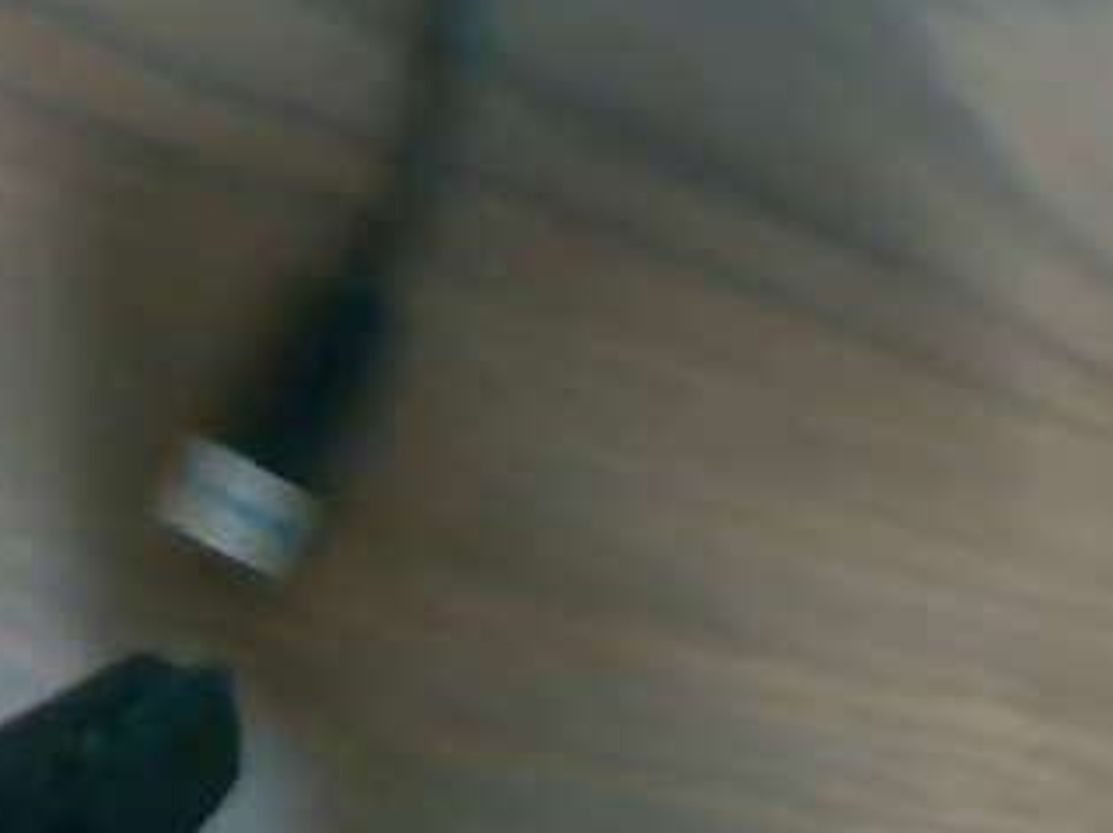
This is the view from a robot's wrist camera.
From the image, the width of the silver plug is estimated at 13 mm.
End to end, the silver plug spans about 19 mm.
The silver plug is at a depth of 158 mm.
